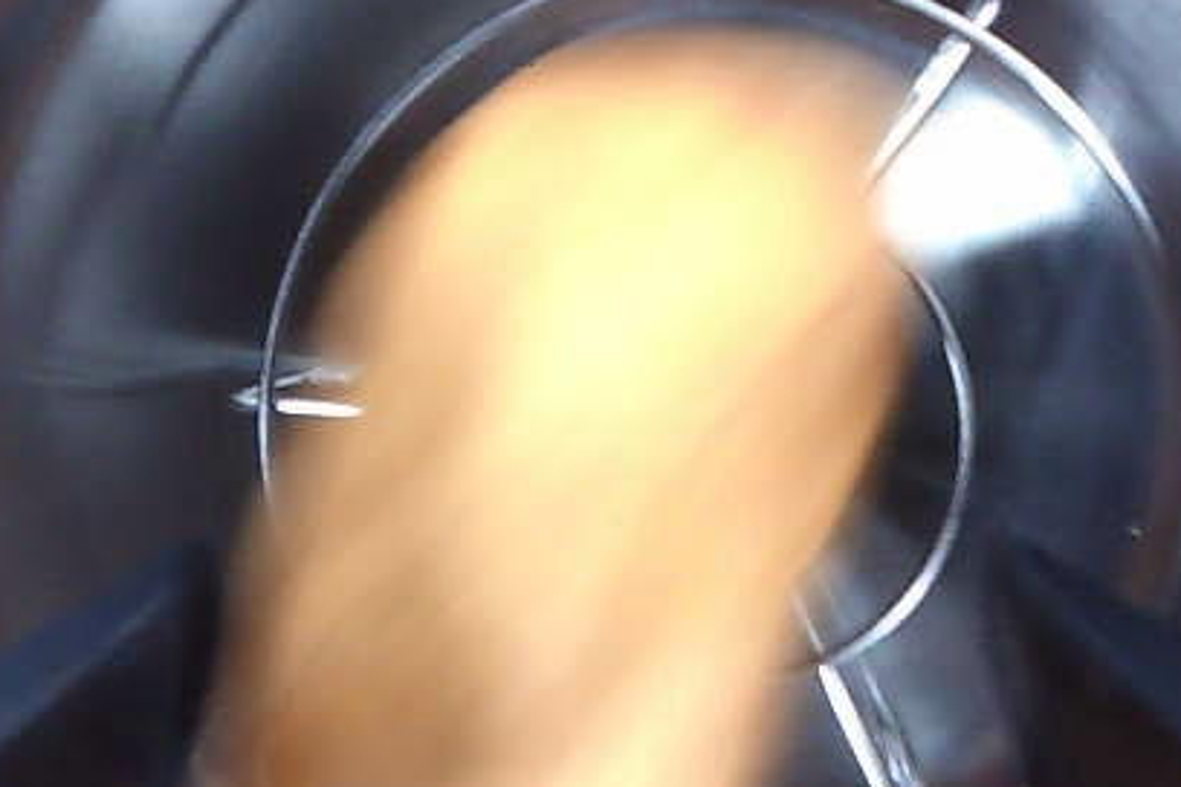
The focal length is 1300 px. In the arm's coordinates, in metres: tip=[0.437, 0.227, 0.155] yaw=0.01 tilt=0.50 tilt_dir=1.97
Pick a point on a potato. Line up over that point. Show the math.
Potato: pixel (563, 516)
Spot straight below the gripper: (609, 581)
Error right in the image ~ -0.001 m
Error up in the image ~ 0.008 m
Image right, in the arm's axes = (cos(yaw), sin(yaw)) = (cos(0.01), sin(0.01)) = (1.000, 0.010)
Image up, in the arm's axes = (-sin(yaw), cos(yaw)) = (-0.010, 1.000)
Move = error right * image right + error up * image up = -0.001 * (1.000, 0.010) + 0.008 * (-0.010, 1.000) = (-0.001, 0.008) m
Target = tip + move = (0.437, 0.227) + (-0.001, 0.008) = (0.436, 0.235) m
Distance to move = sqrt((-0.001)**2 + 0.008**2) = 0.008 m
Lined up already (within 0.02 m)? 0.008 < 0.02, so yes
